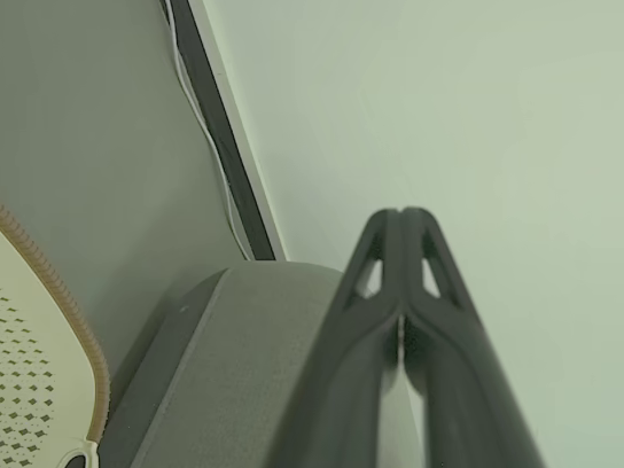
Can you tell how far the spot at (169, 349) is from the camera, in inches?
29.3

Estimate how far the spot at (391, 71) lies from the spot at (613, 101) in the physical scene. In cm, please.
31.5

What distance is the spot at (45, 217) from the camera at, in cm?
64.8

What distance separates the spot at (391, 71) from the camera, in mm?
793

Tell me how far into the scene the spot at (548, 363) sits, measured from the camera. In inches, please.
41.4

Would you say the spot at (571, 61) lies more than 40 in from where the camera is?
No

